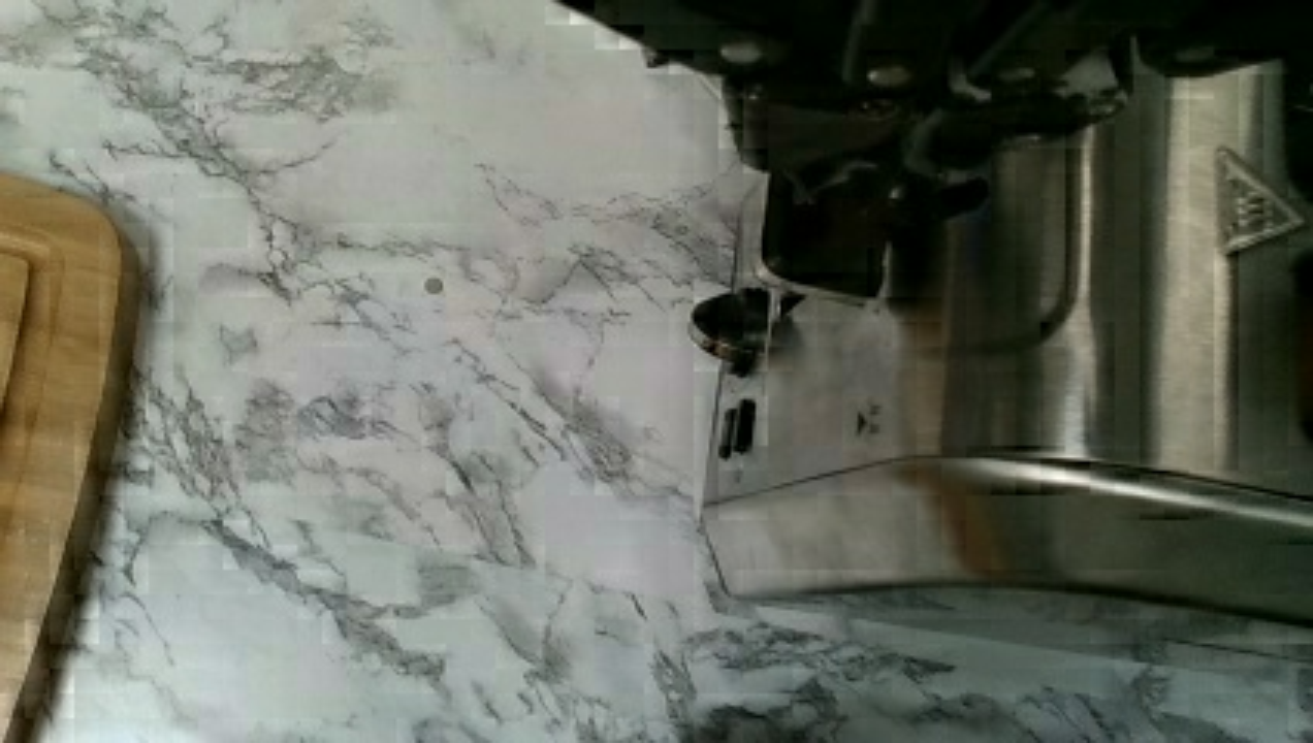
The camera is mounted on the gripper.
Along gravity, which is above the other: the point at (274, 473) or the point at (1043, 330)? the point at (1043, 330)
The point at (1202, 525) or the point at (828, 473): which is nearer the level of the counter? the point at (828, 473)
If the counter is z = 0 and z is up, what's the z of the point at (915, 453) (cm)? about 15.5 cm
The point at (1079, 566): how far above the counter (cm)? about 17.1 cm
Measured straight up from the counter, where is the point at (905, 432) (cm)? about 15.3 cm
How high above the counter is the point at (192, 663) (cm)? about 0.0 cm
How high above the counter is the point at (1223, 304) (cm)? about 18.7 cm
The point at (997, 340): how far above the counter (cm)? about 16.9 cm
